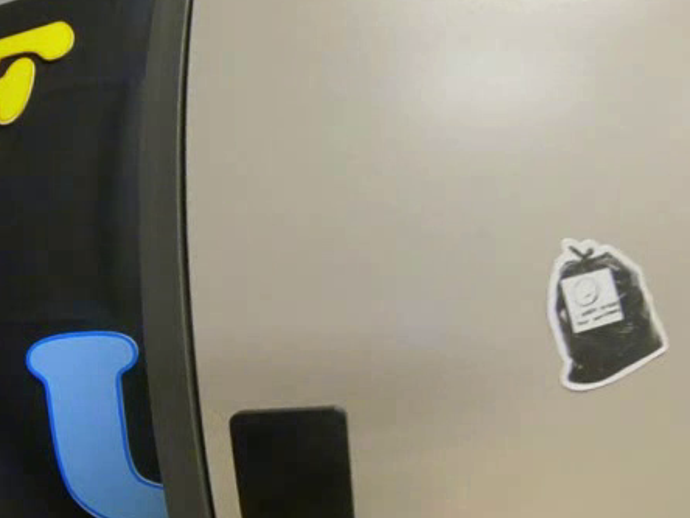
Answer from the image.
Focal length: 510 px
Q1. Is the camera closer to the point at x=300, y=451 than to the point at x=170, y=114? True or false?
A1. true

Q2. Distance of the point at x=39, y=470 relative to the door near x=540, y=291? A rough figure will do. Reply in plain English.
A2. In the real scene, the door near x=540, y=291 and the point at x=39, y=470 are separated by 631 millimeters, point to point.

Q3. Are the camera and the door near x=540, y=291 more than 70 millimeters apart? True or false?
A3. true

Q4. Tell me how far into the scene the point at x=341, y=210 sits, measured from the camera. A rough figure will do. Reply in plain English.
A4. The photo places the point at x=341, y=210 at a depth of 160 millimeters.

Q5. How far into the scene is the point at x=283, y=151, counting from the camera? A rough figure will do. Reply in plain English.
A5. The point at x=283, y=151 is at a depth of 164 millimeters.

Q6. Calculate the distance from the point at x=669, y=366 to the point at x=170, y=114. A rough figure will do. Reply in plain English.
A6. The real-world distance between the point at x=669, y=366 and the point at x=170, y=114 is approximately 201 millimeters.

